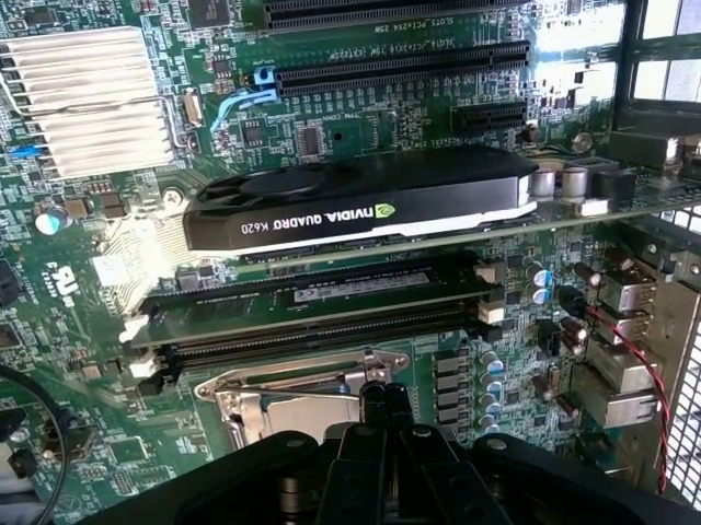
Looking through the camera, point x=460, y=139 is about 16.7 centimetres away.
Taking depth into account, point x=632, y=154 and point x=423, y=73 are 7.9 centimetres apart.
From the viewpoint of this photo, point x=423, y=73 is 14.7 centimetres away.
